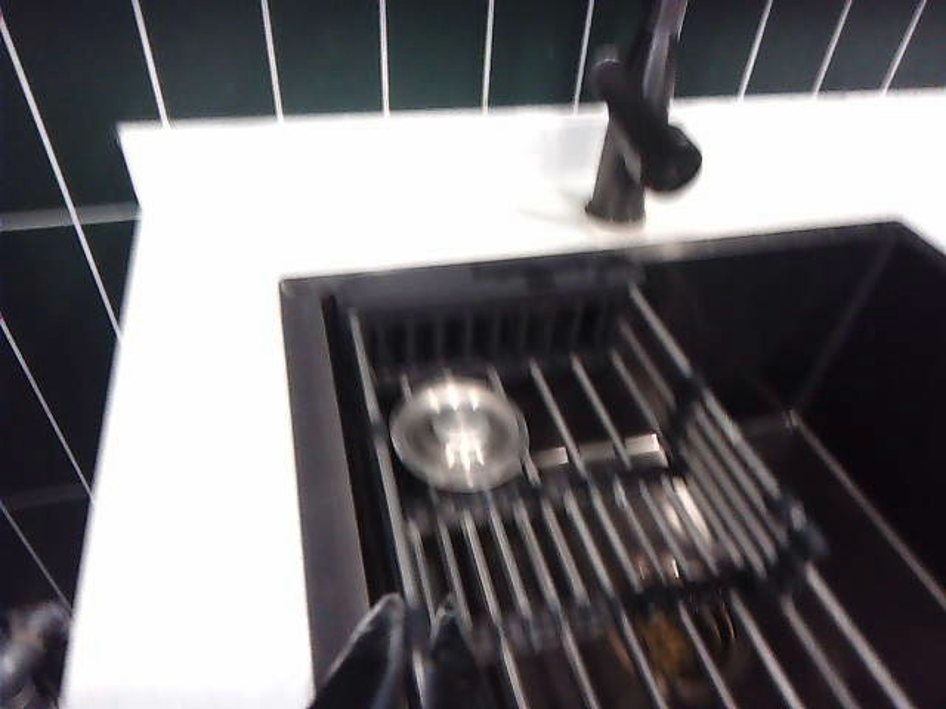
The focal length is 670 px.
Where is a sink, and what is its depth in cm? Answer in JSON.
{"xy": [305, 443], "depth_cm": 32.9}
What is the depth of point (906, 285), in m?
0.53
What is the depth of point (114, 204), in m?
0.50
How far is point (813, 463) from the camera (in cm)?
61.8
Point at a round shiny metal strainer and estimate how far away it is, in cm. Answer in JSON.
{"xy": [458, 432], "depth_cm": 41.4}
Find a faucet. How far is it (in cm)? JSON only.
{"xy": [637, 126], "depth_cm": 41.4}
